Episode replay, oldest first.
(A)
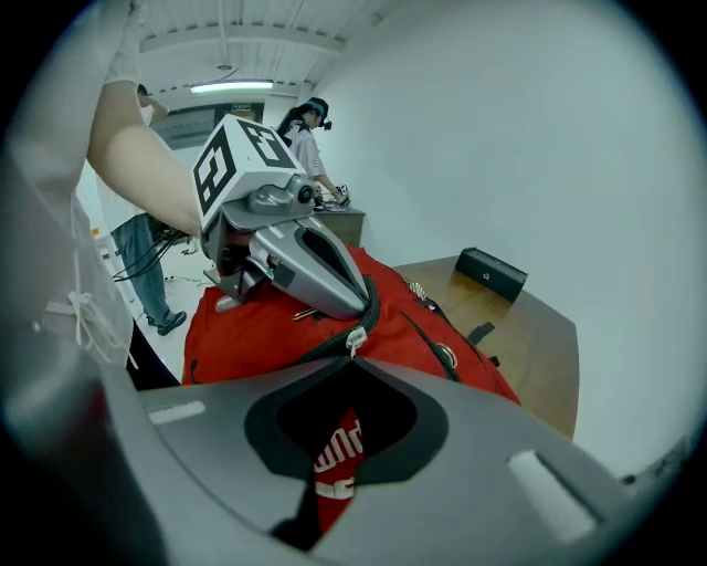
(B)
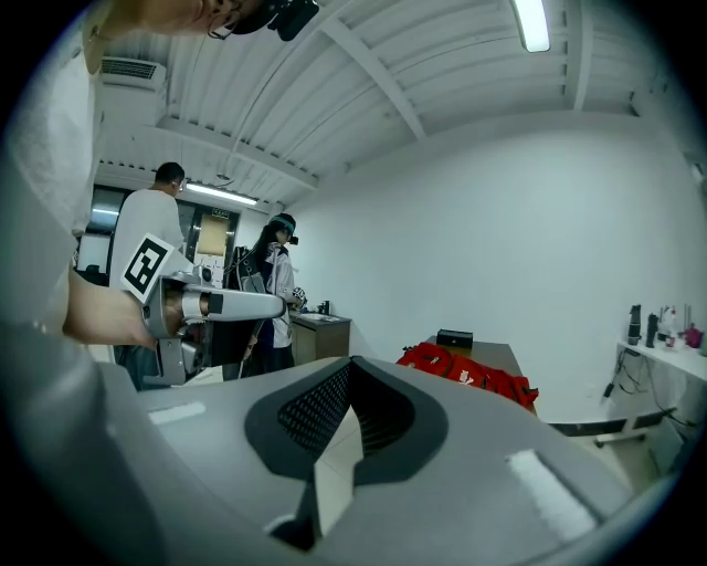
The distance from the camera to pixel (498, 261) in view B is ninety-seven centimetres.
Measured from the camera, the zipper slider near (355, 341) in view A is twelve centimetres away.
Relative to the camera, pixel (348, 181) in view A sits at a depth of one hundred forty-eight centimetres.
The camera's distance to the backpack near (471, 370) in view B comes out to forty-six centimetres.
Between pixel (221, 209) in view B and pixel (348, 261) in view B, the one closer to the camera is pixel (348, 261) in view B.
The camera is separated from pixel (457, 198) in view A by sixty-nine centimetres.
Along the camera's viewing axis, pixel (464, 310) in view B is one hundred twelve centimetres out.
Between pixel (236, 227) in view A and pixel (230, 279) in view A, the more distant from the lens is pixel (230, 279) in view A.
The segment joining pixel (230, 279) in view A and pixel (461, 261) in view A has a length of sixty-six centimetres.
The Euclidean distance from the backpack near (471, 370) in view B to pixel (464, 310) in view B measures seventy-nine centimetres.
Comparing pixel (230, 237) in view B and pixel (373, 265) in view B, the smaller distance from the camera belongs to pixel (373, 265) in view B.
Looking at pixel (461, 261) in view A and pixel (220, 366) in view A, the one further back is pixel (461, 261) in view A.
